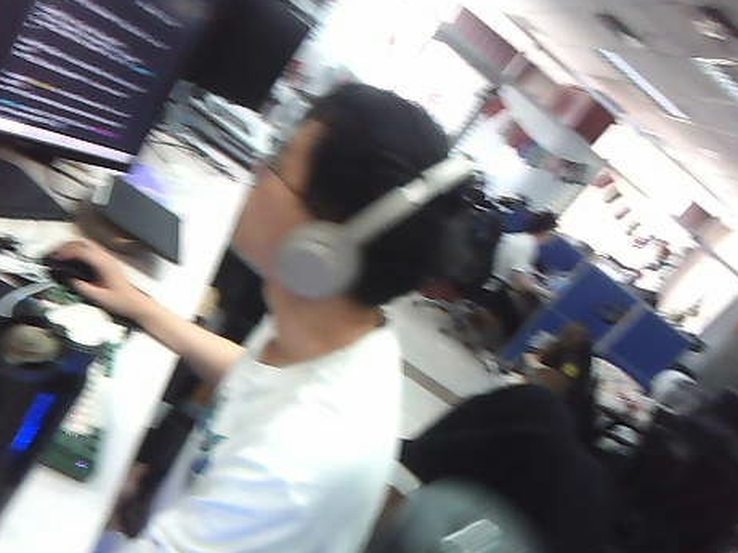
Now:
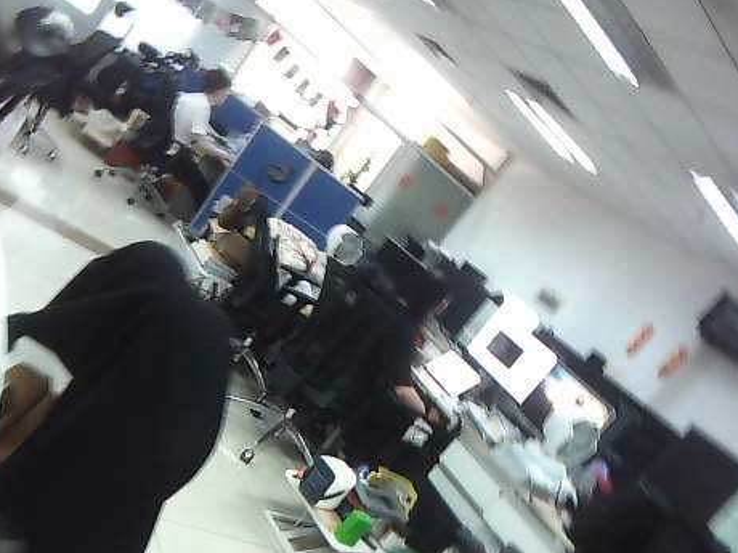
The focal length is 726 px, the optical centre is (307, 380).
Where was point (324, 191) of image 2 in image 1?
[654, 334]
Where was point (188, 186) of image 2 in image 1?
[500, 320]
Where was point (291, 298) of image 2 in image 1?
[608, 443]
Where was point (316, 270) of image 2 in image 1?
[639, 415]
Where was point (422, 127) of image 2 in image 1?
out of view
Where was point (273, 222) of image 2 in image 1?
[595, 361]
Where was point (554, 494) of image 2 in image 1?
out of view
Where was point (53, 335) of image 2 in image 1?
[423, 465]
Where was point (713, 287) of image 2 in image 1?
out of view
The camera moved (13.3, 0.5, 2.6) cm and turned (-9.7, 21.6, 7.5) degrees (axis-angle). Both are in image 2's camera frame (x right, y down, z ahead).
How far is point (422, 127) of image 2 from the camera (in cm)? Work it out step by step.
Match in image 1: out of view, so can't triangulate
Estimated depth ≈ 692.6 cm
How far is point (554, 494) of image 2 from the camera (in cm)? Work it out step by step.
Match in image 1: out of view, so can't triangulate
Estimated depth ≈ 320.8 cm
